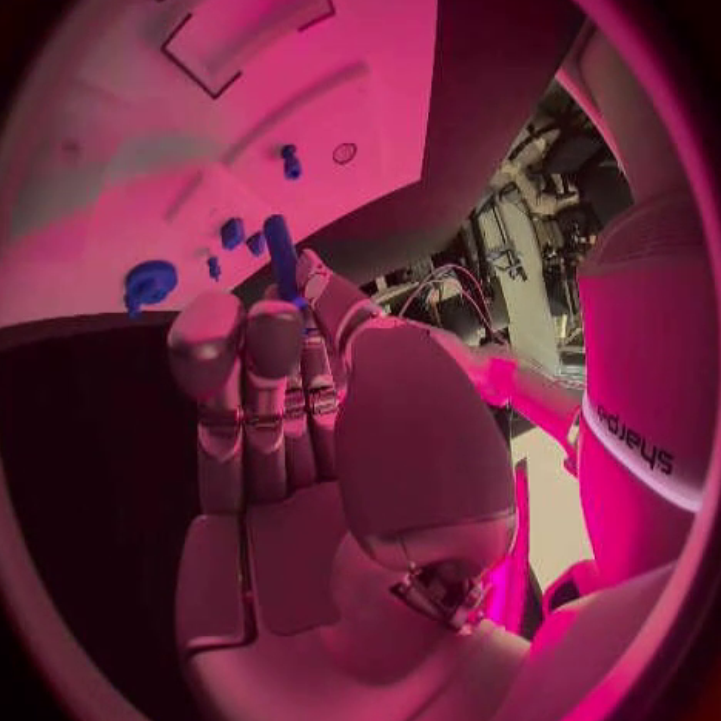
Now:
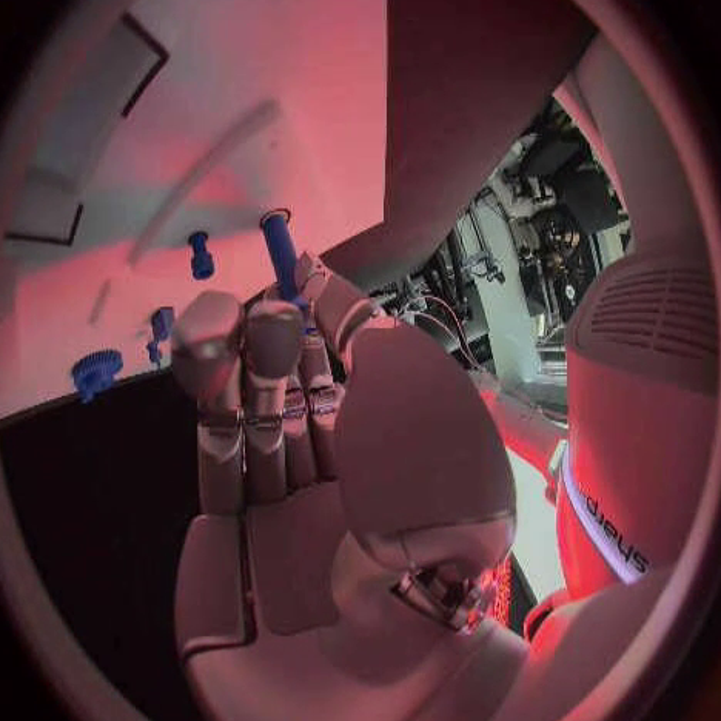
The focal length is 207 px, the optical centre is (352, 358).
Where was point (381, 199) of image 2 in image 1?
[420, 158]
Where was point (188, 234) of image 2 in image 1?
[281, 146]
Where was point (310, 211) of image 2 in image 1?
[369, 155]
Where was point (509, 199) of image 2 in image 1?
[533, 196]
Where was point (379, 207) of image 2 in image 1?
[419, 165]
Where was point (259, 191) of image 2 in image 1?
[340, 125]
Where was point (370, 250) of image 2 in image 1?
[406, 211]
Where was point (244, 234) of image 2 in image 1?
[319, 160]
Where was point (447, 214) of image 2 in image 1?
[473, 188]
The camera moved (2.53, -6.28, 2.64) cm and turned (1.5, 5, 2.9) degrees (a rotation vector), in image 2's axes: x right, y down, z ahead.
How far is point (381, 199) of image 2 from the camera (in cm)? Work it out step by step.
Same point in image 1: (420, 158)
Lens distortion: too large to triangulate
Estimated depth ≈ 17.0 cm
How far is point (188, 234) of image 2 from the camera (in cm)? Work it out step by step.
Same point in image 1: (281, 146)
Lens distortion: too large to triangulate
Estimated depth ≈ 8.6 cm
